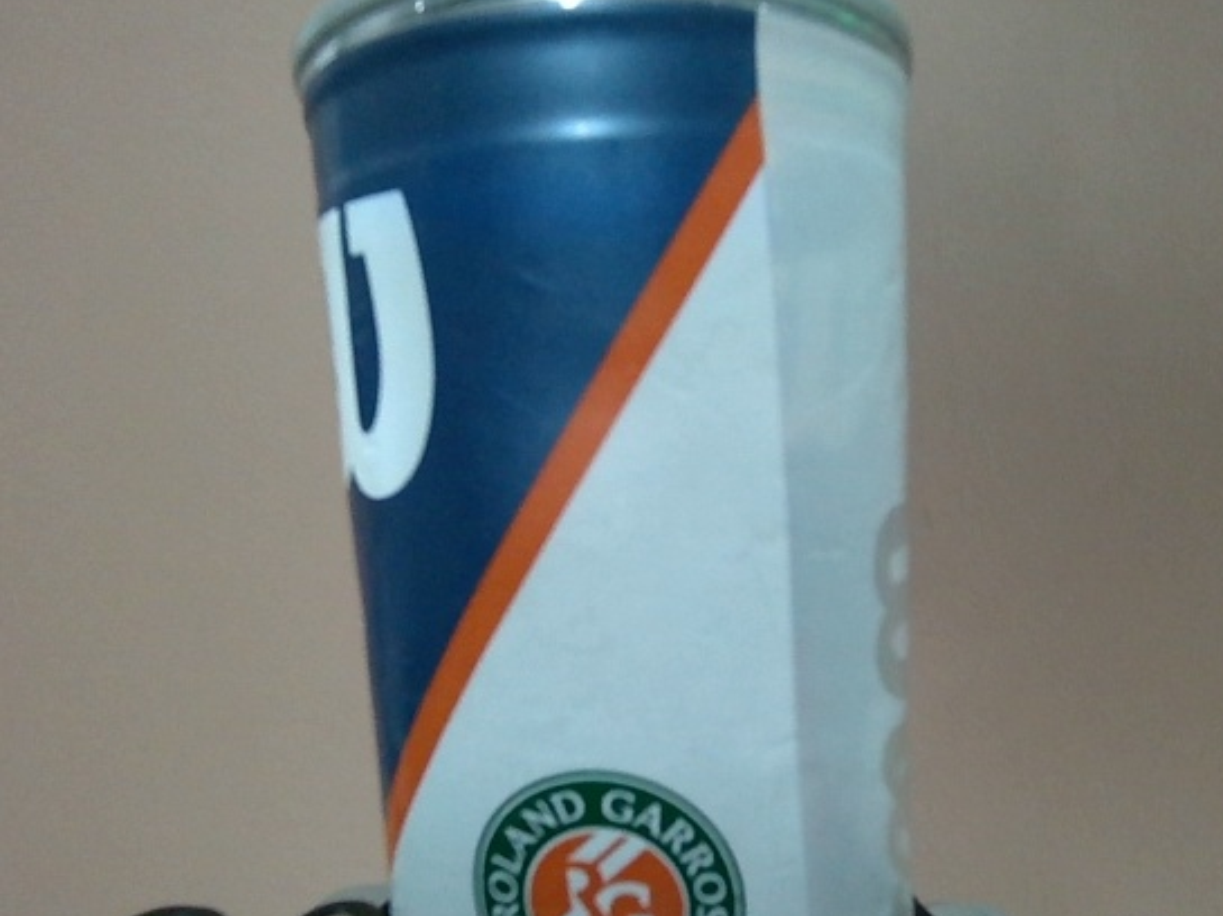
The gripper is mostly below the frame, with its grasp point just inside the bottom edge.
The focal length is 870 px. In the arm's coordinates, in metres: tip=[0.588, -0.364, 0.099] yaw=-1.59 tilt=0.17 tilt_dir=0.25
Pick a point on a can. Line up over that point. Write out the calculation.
Can: at (611, 214)
Where the gripper would land: (670, 873)
Offset right in the picture ≈ 0.006 m, after correcting for the viewing angle (in raw pixels, the point is left of the landing spot)
Offset up in the picture ≈ 0.085 m
Picture right, in the arm's axes = (cos(yaw), sin(yaw)) = (cos(-1.59), sin(-1.59)) = (-0.019, -1.000)
Picture up, in the arm's axes = (-sin(yaw), cos(yaw)) = (1.000, -0.019)
Move = offset right × picture right + offset up × picture up = 0.006 × (-0.019, -1.000) + 0.085 × (1.000, -0.019) = (0.085, -0.008) m
Goal = tip + move = (0.588, -0.364) + (0.085, -0.008) = (0.673, -0.372) m
Distance to move = √(0.085² + (-0.008)²) = 0.085 m
Lined up to begin with (within 0.02 m)? 0.085 ≥ 0.02, so no
